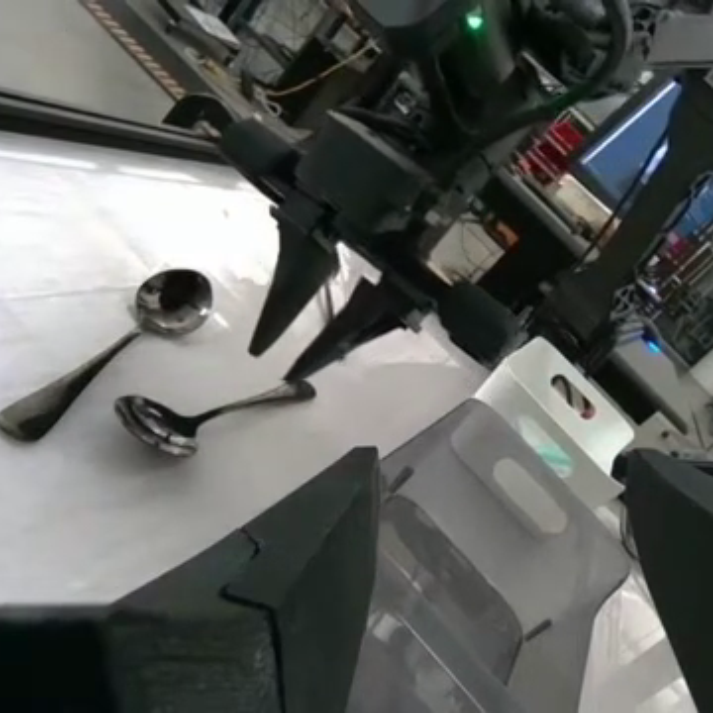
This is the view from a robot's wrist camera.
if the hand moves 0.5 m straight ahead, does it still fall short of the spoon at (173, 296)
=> Nope
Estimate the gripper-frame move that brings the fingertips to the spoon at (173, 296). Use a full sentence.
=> Measured from the fingertips in the gripper's own frame, the spoon at (173, 296) lies 171 mm left, 35 mm down and 265 mm forward.
